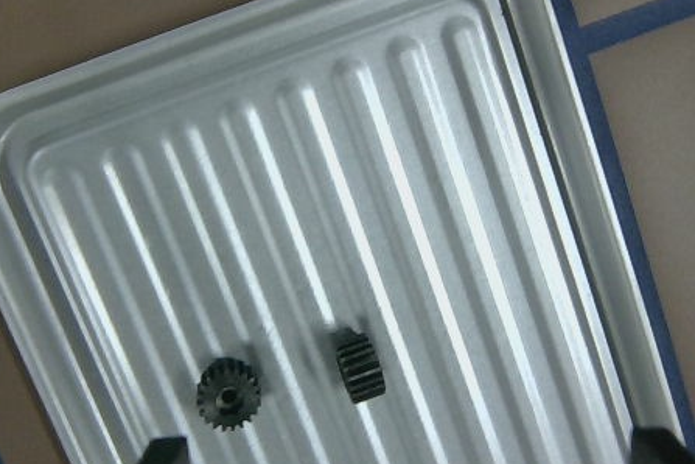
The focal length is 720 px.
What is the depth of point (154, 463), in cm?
13.3
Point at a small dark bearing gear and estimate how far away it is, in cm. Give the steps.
Location: (229, 390)
Endpoints: (222, 428), (236, 360)
Size in the image = √((236 - 222)² + (428 - 360)²) = 69 px
True size ≈ 2.2 cm
Distance = focal length × true size / size in the image = 720 × 2.2 / 69 = 23.0 cm
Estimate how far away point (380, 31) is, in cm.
24.5
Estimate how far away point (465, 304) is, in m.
0.26
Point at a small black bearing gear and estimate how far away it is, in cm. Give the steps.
Location: (359, 366)
Endpoints: (339, 371), (377, 357)
Size in the image = √((377 - 339)² + (371 - 357)²) = 40 px
True size ≈ 1.3 cm
Distance = focal length × true size / size in the image = 720 × 1.3 / 40 = 23.4 cm
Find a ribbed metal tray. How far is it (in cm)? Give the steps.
Location: (356, 148)
Endpoints: (48, 410), (614, 221)
Size in the image = √((614 - 48)² + (410 - 221)²) = 597 px
True size ≈ 20.3 cm
Distance = focal length × true size / size in the image = 720 × 20.3 / 597 = 24.5 cm
